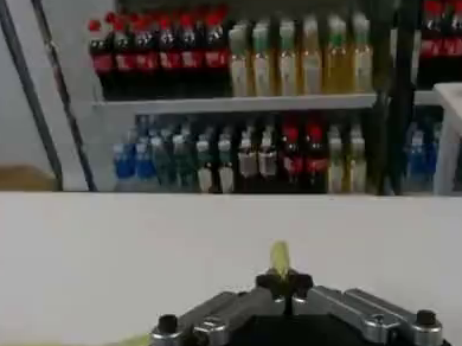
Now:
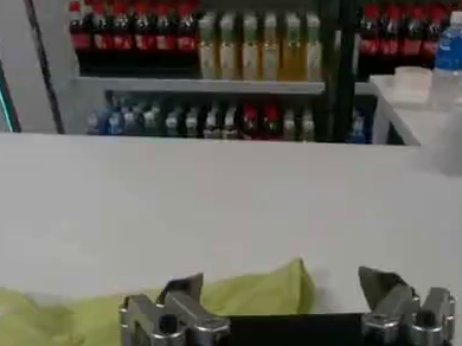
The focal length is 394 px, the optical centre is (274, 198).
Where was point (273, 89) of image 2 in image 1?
[315, 104]
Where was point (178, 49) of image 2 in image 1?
[206, 65]
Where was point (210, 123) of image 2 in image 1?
[245, 145]
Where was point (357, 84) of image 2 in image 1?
[417, 94]
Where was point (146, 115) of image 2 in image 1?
[175, 139]
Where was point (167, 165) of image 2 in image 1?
[180, 242]
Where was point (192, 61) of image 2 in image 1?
[223, 77]
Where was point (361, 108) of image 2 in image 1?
[422, 121]
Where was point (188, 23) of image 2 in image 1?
[218, 35]
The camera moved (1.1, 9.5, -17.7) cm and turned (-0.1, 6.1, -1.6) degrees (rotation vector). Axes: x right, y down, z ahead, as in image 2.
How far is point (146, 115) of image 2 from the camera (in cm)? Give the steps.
In image 1: (175, 139)
Lens distortion: small
Without the rotation = (175, 139) rotated by (0.1, -6.1, 1.6) degrees = (131, 133)
Parallax in y = 133 - 115 = 18 px
Pixels from centre = 133 - 198 = -65 px
Depth = (focal length · move down - pixels from centre · move ahead) / parallax = (394 · 9.5 - (-65) · (-17.7)) / 18 = (3743 - 1150.5) / 18 = 2592.5 / 18 = 144.0 cm
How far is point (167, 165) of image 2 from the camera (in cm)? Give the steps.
In image 1: (180, 242)
Lens distortion: small
Without the rotation = (180, 242) rotated by (0.1, -6.1, 1.6) degrees = (133, 239)
Parallax in y = 239 - 165 = 74 px
Pixels from centre = 239 - 198 = 41 px
Depth = (focal length · move down - pixels from centre · move ahead) / parallax = (394 · 9.5 - 41 · (-17.7)) / 74 = (3743 - (-725.7)) / 74 = 4468.7 / 74 = 60.4 cm
